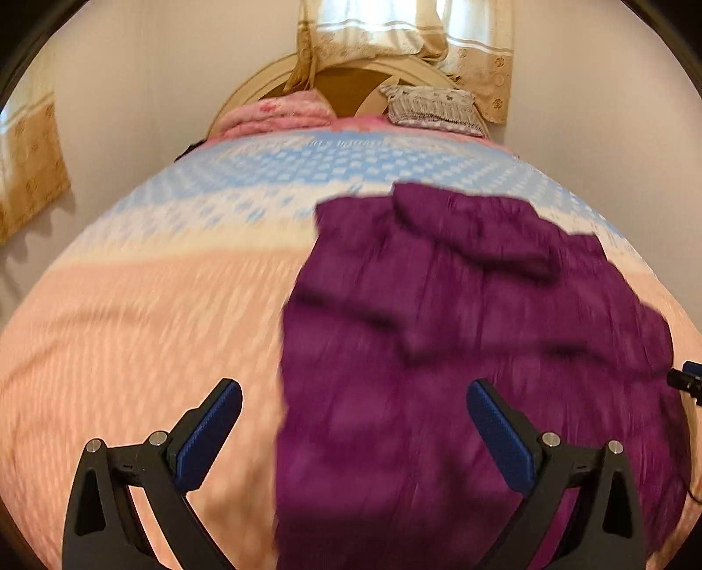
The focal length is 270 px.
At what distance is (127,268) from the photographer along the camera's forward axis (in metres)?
0.281

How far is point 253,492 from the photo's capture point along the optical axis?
0.396 ft

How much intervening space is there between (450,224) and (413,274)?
97 mm

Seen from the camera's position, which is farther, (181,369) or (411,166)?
(411,166)

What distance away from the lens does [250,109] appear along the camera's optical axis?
93.3 cm

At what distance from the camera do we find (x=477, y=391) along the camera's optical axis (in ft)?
0.307

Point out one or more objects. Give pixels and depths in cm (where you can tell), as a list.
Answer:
- purple garment (461, 329)
- curtained window (395, 26)
- bed (131, 329): 20.2 cm

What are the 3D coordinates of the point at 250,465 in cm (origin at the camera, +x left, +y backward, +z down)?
(6.1, -13.3, 9.7)

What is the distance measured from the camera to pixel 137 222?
386 millimetres

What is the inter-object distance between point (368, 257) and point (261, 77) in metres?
1.686

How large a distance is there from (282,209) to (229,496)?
0.358 meters

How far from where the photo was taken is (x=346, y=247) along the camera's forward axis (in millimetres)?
236

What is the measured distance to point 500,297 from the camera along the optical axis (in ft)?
0.647

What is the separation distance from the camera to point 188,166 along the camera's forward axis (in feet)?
2.174

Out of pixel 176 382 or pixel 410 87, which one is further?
pixel 410 87

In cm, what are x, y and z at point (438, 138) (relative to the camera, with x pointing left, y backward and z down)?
(-33.3, -88.4, -64.2)

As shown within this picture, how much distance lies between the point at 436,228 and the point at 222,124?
48.89 inches

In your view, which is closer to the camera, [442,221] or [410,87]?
[442,221]
